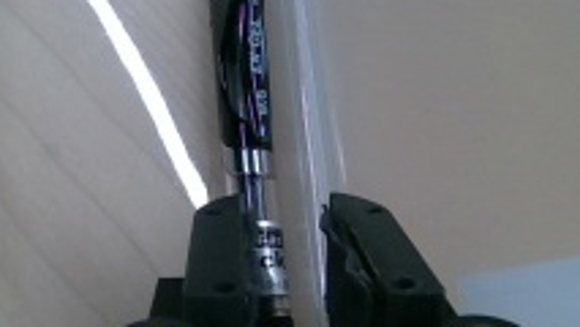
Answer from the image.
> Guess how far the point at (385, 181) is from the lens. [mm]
Approximately 154 millimeters.
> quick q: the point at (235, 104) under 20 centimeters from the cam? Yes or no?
Yes.
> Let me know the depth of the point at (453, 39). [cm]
Approximately 18.2 centimeters.
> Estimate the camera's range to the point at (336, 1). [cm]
Approximately 16.9 centimeters.
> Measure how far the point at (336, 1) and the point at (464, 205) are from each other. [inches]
Approximately 2.6 inches.
